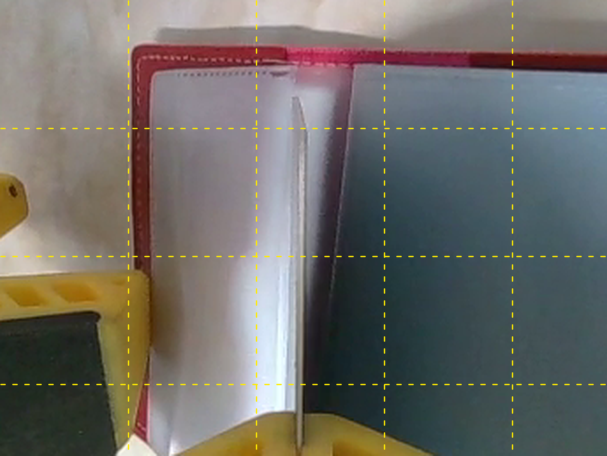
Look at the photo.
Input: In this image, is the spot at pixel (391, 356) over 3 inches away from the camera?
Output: Yes.
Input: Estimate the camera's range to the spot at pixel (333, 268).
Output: That's 4.8 inches.
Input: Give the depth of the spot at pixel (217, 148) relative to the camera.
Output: Roughly 5.6 inches from the viewpoint.
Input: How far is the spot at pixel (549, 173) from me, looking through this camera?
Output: Around 3.5 inches.
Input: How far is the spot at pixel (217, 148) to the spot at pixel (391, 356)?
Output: Roughly 2.3 inches.
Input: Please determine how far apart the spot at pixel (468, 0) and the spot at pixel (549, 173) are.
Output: About 1.5 inches.
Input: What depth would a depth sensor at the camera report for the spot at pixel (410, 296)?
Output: Depth: 4.3 inches.
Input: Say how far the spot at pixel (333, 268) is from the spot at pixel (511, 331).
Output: ~1.4 inches
